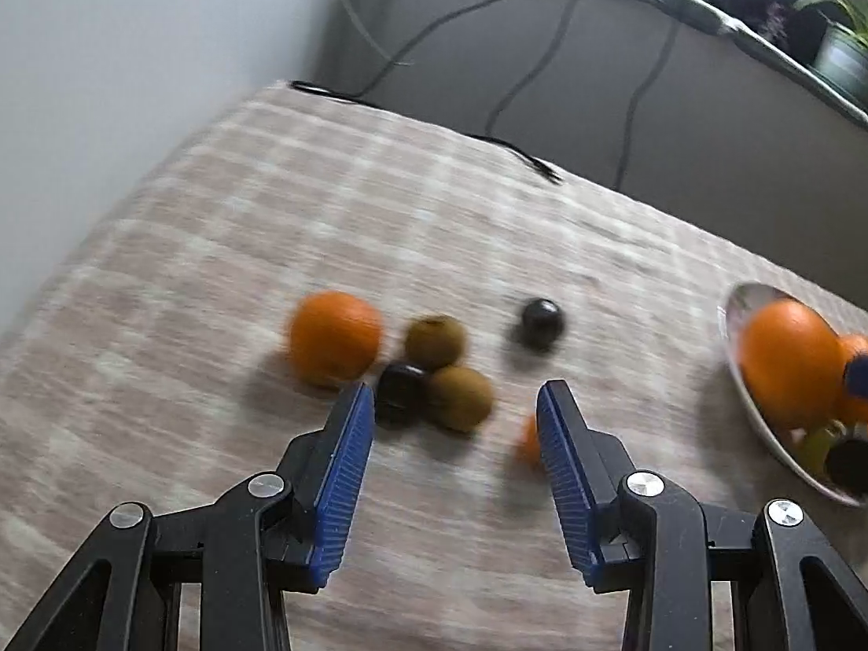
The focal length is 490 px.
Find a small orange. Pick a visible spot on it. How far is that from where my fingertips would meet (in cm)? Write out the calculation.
Where the fingertips would meet: pixel (455, 396), depth ~ 13.1 cm
Small orange: pixel (336, 329), depth ~ 16.8 cm
Forward = object depth - fingertip depth = 16.8 - 13.1 = 3.7 cm
Right of the fingertips ~ -4.3 cm
Down from the fingertips ~ -1.3 cm
Distance = sqrt(forward**2 + right**2 + down**2) = sqrt(3.7**2 + (-4.3)**2 + (-1.3)**2) = 5.8 cm
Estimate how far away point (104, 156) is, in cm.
19.9
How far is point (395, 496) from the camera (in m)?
0.15
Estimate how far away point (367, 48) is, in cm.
57.9
